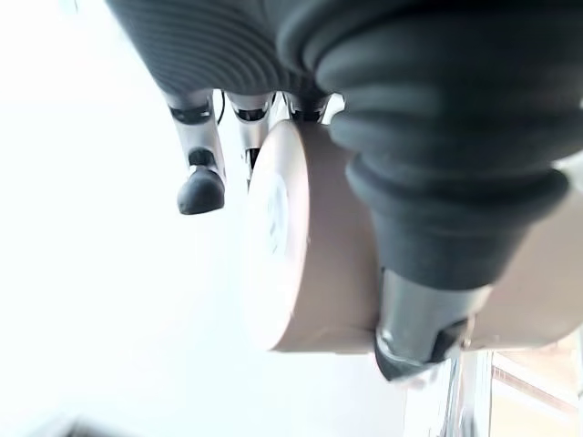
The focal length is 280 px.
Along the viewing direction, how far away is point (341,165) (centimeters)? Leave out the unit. 8.4
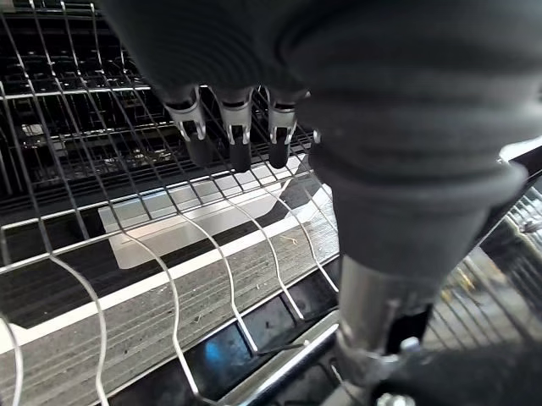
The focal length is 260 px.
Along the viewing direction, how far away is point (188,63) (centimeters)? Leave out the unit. 7.3
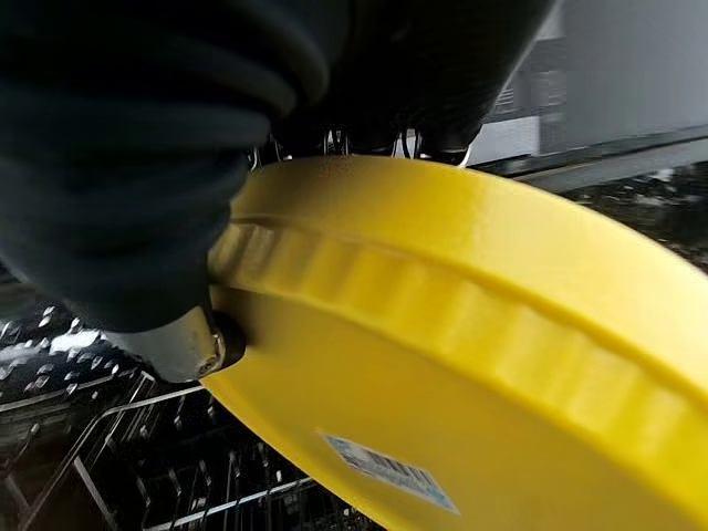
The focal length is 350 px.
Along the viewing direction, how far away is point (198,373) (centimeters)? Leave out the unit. 9.3
